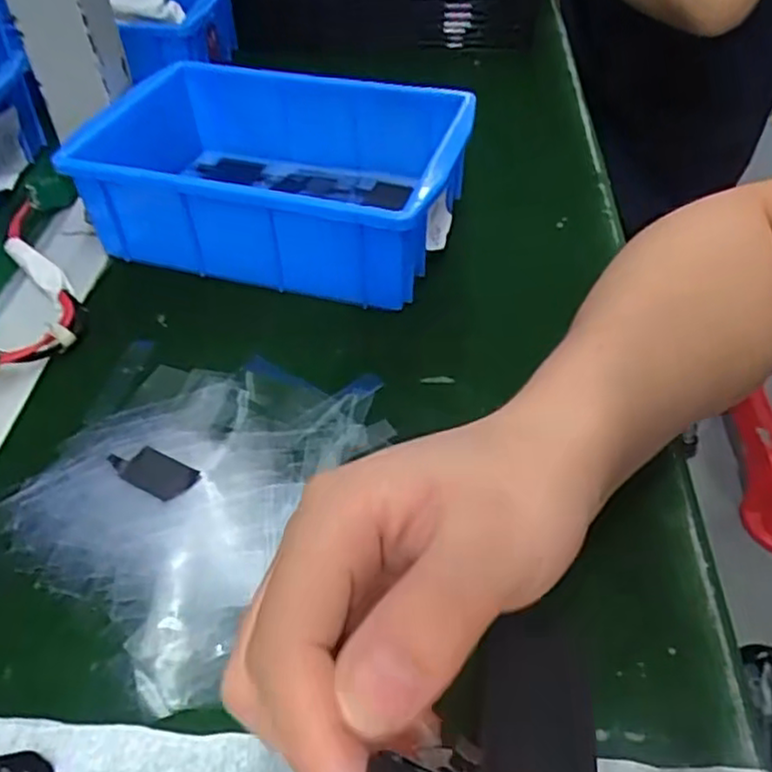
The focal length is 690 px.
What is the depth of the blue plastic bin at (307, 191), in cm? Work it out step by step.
Edge pixels: (64, 143), (451, 207)
True size ≈ 22.6 cm
Size in the image = √((451 − 64)² + (207 − 143)²) = 392 px
Depth = focal length × true size ÷ size in the image = 690 × 22.6 ÷ 392 = 39.8 cm
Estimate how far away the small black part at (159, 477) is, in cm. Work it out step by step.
Edge pixels: (111, 454), (185, 490)
True size ≈ 3.5 cm
Size in the image = √((185 − 111)² + (490 − 454)²) = 82 px
Depth = focal length × true size ÷ size in the image = 690 × 3.5 ÷ 82 = 29.5 cm
